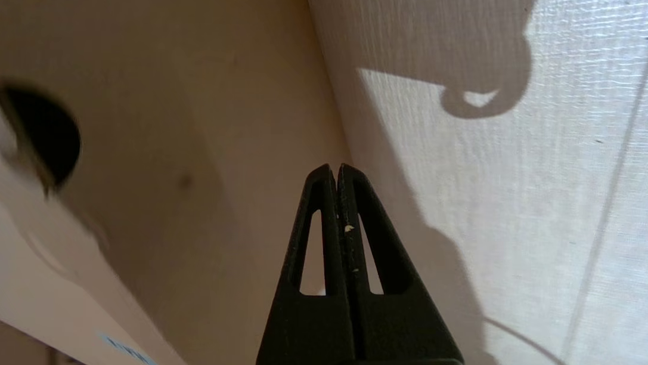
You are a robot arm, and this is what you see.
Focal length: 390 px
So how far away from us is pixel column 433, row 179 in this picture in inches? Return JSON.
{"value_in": 9.3}

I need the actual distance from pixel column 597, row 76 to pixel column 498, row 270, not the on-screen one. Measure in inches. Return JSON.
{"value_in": 6.4}

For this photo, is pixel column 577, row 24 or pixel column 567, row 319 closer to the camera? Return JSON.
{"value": "pixel column 577, row 24"}

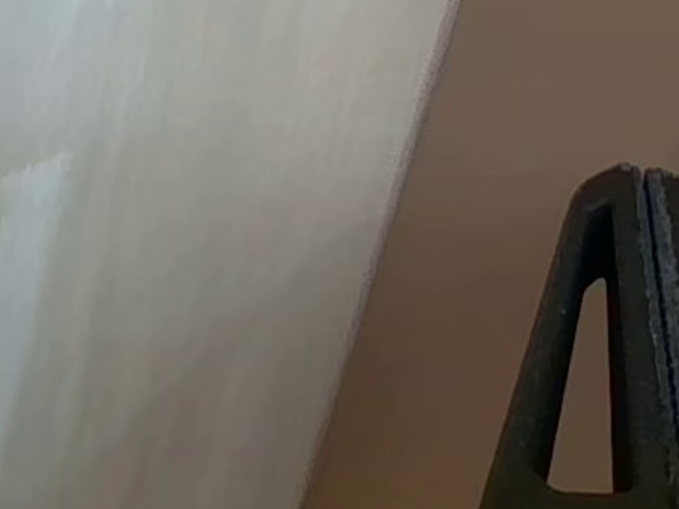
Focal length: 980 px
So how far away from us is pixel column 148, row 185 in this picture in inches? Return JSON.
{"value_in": 6.2}

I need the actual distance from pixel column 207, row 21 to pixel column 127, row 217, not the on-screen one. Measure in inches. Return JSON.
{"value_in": 1.2}

